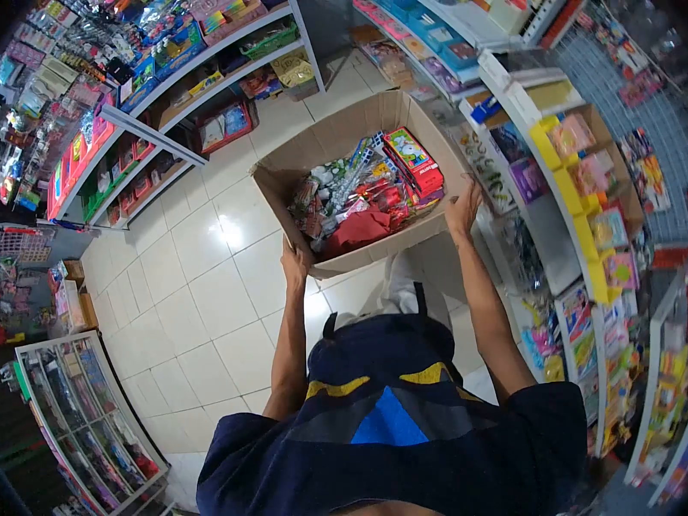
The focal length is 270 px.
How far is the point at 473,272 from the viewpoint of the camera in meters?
0.46

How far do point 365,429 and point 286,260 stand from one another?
0.43 metres

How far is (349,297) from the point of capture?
136.5 cm

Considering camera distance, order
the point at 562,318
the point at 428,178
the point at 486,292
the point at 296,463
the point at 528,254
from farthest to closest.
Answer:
the point at 528,254 → the point at 562,318 → the point at 428,178 → the point at 486,292 → the point at 296,463

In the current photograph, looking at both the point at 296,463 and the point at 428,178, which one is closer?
the point at 296,463

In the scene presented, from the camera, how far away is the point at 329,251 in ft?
2.38

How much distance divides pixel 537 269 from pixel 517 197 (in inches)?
16.40

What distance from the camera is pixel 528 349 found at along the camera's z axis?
1097 millimetres

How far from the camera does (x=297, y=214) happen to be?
84.5 centimetres

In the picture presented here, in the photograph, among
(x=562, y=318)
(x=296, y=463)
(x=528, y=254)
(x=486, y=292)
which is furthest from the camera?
(x=528, y=254)

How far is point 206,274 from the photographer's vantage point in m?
1.48

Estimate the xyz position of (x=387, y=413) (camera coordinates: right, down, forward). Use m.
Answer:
(0.048, 0.173, 0.254)

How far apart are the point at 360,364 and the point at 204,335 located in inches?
57.06

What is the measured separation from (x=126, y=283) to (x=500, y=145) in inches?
96.74

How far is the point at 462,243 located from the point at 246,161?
4.538 feet

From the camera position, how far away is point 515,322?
1.24 meters

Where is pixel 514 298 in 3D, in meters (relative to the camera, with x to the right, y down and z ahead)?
(0.922, 0.218, 1.209)

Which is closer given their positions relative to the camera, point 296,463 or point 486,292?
point 296,463

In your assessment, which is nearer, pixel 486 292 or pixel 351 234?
pixel 486 292

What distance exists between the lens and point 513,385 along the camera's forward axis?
10.13 inches

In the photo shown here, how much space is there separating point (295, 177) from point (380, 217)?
306mm

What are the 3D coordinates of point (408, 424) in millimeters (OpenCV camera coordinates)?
(66, 170, 227)

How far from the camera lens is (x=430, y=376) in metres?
0.31
